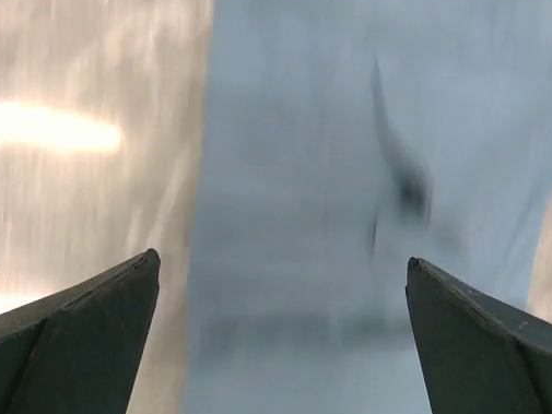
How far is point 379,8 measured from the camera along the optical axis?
31.0 cm

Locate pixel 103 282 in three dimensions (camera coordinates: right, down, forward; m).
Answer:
(-0.046, 0.020, 0.116)

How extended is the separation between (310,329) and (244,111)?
0.525ft

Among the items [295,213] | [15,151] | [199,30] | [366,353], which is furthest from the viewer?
[366,353]

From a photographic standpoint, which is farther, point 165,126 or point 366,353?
point 366,353

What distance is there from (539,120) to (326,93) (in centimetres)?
21.2

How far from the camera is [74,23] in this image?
248 mm

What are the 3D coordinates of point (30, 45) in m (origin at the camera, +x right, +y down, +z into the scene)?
(-0.135, -0.089, 0.242)

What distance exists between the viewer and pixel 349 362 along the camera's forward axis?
0.32 metres

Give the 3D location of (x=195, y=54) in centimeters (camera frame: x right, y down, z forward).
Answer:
(-5.0, -9.5, 27.0)

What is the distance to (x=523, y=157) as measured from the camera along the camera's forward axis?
366 millimetres

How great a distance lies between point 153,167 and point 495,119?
11.01 inches

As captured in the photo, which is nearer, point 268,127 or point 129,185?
point 129,185

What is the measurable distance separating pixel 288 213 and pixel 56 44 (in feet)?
0.56

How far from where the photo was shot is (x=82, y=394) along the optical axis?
0.10 metres

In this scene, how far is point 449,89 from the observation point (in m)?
0.34

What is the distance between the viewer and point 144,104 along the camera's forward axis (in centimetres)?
26.3

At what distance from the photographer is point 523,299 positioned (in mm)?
377

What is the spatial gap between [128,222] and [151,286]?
130 mm

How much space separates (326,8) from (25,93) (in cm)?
19.6

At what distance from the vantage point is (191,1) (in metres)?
0.27

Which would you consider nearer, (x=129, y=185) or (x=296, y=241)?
(x=129, y=185)

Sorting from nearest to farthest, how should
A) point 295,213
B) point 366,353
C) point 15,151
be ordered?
1. point 15,151
2. point 295,213
3. point 366,353
